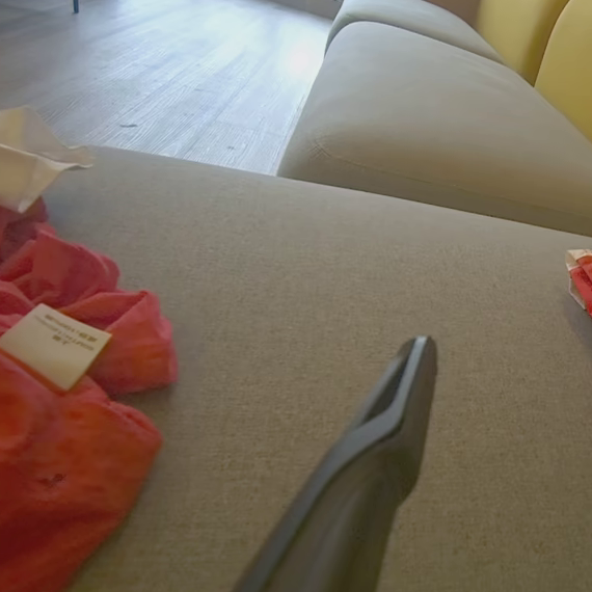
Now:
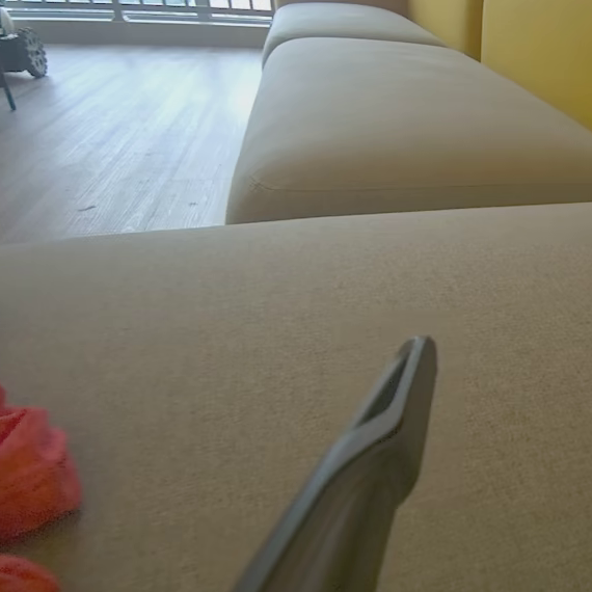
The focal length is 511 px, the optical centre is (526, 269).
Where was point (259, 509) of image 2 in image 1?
[323, 422]
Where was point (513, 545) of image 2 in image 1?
[524, 503]
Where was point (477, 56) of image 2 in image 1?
[532, 81]
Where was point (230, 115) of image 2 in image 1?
[281, 73]
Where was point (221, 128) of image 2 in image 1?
[271, 83]
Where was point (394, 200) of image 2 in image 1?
[436, 195]
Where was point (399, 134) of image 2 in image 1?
[454, 136]
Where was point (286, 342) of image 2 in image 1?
[352, 294]
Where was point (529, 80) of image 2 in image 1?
[575, 116]
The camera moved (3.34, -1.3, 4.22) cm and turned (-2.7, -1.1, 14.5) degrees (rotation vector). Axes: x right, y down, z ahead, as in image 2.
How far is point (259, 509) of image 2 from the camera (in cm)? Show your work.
In image 1: (323, 422)
Lens distortion: small
With the camera's turn undone = (323, 422) rotated by (2.7, 1.1, -14.5) degrees = (378, 439)
Shift in x = 378 − 259 = 119 px
Pixels from centre = 378 − 526 = -148 px
Depth = (focal length × move right − pixels from centre × move ahead) / shift = (511 × 3.34 − (-148) × 4.22) / 119 = (1706.74 − (-624.56)) / 119 = 2331.3 / 119 = 19.6 cm
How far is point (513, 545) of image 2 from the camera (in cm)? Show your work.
In image 1: (524, 503)
Lens distortion: small
With the camera's turn undone = (524, 503) rotated by (2.7, 1.1, -14.5) degrees = (588, 467)
Shift in y = 467 − 545 = -78 px
Pixels from centre = 467 − 269 = 198 px
Depth = (focal length × move down − pixels from centre × move ahead) / shift = (511 × (-1.3) − 198 × 4.22) / (-78) = (-664.3 − 835.56) / (-78) = -1499.86 / (-78) = 19.2 cm
